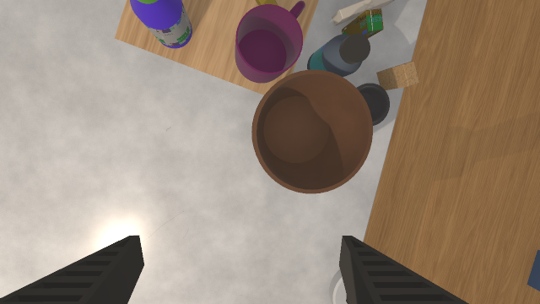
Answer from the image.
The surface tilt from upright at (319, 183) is 5°.
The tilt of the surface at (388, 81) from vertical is 0°.
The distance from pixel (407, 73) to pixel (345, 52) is 114 mm.
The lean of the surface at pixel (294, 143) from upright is 90°.
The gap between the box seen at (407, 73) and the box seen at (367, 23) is 50 mm.
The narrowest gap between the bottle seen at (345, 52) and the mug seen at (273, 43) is 30 mm.
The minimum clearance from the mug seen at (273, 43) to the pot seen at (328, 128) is 6 mm.
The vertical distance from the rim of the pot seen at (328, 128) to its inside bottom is 92 mm.
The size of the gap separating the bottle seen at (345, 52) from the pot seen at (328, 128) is 5 mm.
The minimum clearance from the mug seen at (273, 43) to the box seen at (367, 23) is 69 mm.
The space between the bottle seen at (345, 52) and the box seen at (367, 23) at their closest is 18 mm.
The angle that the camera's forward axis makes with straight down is 10°.
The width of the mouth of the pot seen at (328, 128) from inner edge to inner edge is 132 mm.
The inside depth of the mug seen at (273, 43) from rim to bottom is 87 mm.
